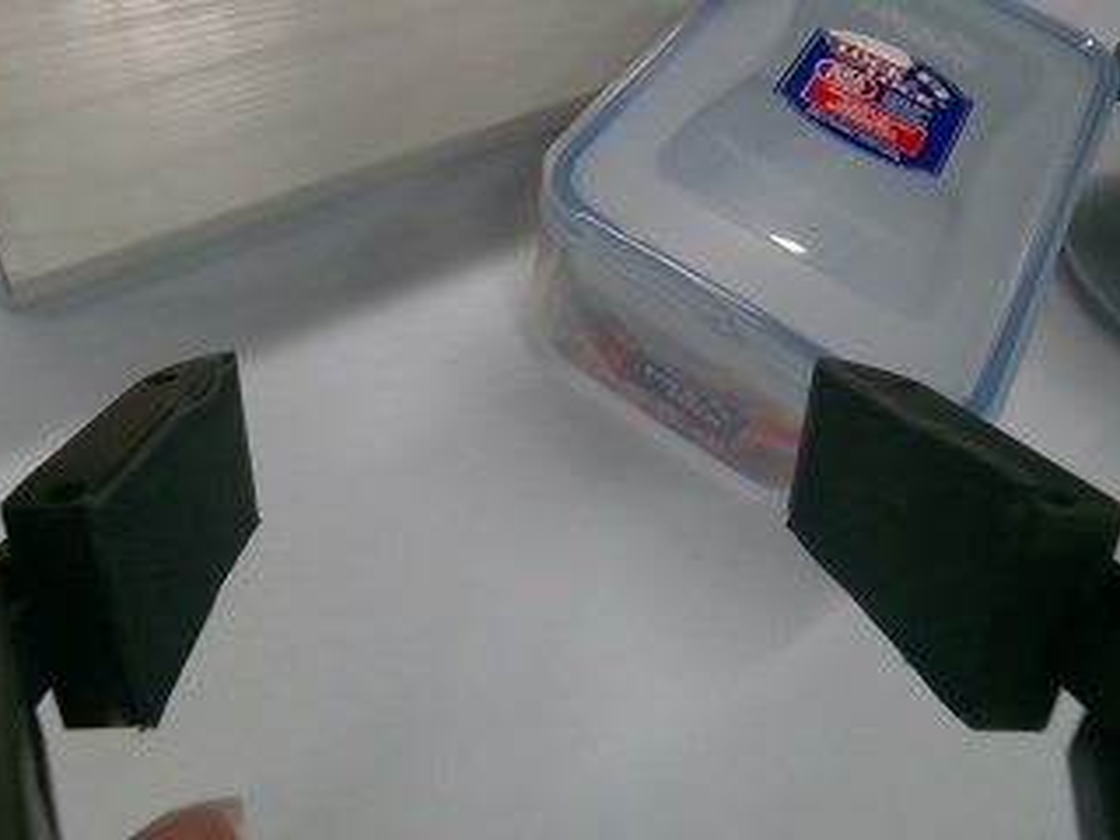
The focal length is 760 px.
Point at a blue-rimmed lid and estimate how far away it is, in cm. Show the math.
Pixel: (824, 211)
Edge pixels: (628, 76), (1059, 231)
Apparent size = sqrt((1059 - 628)**2 + (231 - 76)**2) = 458 px
Physical size ~ 12.3 cm
Depth = focal length * physical size / apparent size = 760 * 12.3 / 458 = 20.4 cm
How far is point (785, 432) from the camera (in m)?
0.20
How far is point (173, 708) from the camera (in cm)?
18.0
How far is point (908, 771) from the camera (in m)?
0.20
